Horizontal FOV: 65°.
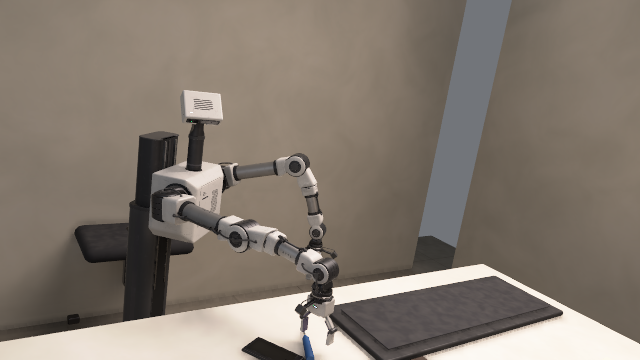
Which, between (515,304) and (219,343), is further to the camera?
(515,304)

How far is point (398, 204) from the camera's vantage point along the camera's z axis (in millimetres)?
3965

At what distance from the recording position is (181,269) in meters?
3.085

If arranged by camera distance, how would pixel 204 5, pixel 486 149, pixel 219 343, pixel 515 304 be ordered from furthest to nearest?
1. pixel 486 149
2. pixel 204 5
3. pixel 515 304
4. pixel 219 343

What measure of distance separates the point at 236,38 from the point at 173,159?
1.064 meters

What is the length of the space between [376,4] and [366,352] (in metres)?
2.456

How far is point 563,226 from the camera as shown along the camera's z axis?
315.1cm

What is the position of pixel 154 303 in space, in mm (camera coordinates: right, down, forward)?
(-724, 540, 2189)

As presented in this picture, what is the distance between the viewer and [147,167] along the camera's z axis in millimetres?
1986

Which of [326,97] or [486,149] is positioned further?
[486,149]

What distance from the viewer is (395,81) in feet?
11.804

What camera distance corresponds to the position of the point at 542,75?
128.26 inches

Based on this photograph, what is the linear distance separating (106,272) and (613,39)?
3.197 meters

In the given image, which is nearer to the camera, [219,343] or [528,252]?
[219,343]

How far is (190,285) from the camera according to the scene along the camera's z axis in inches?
124.02

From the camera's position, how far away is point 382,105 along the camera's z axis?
359.4 cm

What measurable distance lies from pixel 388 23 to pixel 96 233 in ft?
7.445

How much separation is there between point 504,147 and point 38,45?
9.461 feet

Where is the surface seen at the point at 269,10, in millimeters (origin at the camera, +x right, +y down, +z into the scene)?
(-296, -992, 2929)

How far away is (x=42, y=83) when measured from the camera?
7.893ft

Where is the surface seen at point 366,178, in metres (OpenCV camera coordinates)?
(0.344, -0.011, 3.704)

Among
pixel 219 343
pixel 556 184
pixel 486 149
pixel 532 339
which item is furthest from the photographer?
pixel 486 149

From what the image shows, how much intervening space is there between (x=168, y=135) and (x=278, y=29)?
122.8 cm
